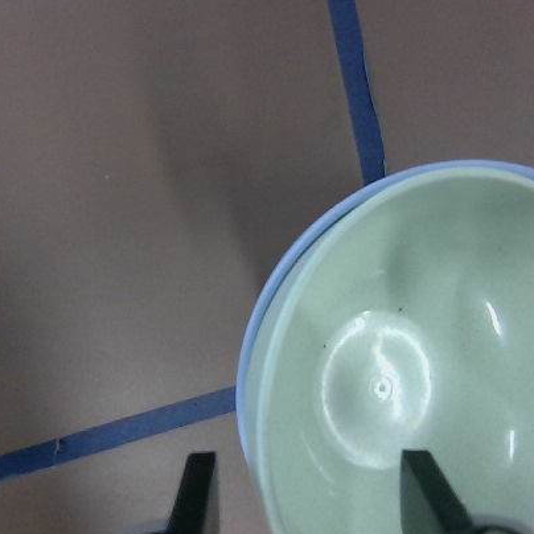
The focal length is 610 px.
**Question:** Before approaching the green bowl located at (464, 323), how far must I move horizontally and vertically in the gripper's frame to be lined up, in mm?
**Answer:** It's 61 millimetres right and 29 millimetres up.

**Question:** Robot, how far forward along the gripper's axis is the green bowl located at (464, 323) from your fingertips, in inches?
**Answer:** 2.7 inches forward.

